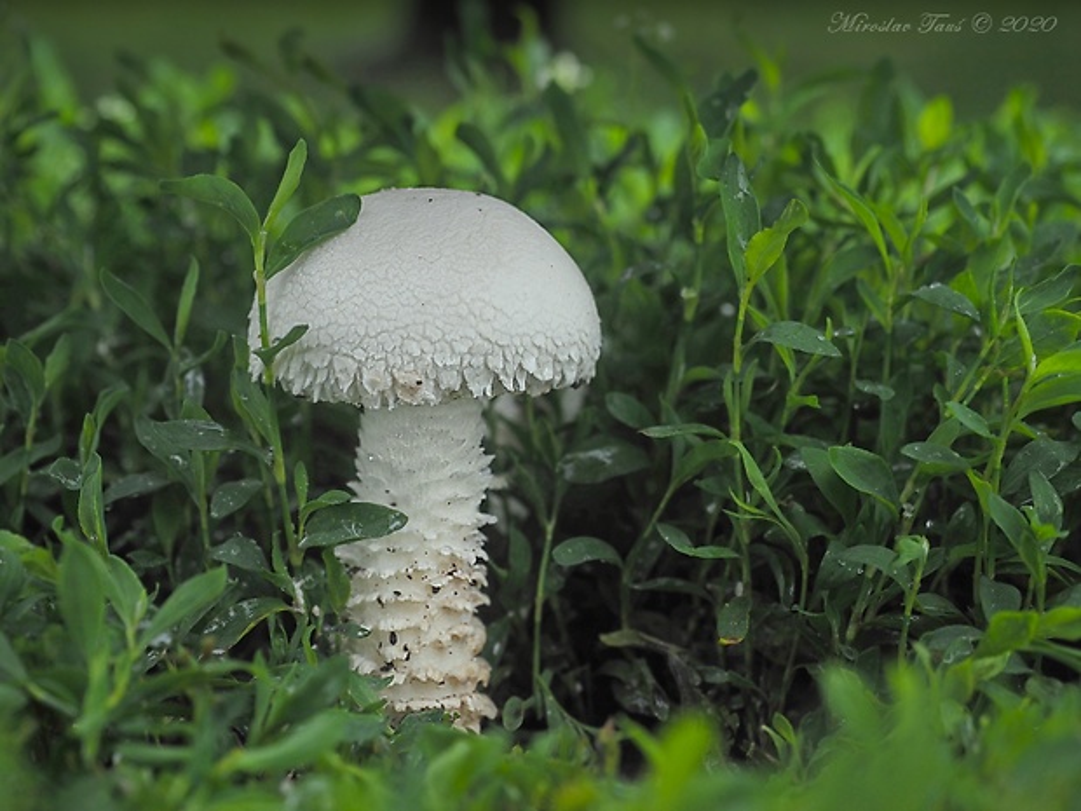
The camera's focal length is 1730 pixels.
Please check if the mushroom at pixel 424,408's width goes beyond 0.18 m. Yes or no?
no
How wide is the mushroom stem at pixel 422,558, so I know how far to open the claw? No need to be exact.
0.03 m
What size is the green leaf at pixel 290,747 along its longest edge? No need to be exact.
0.03 m
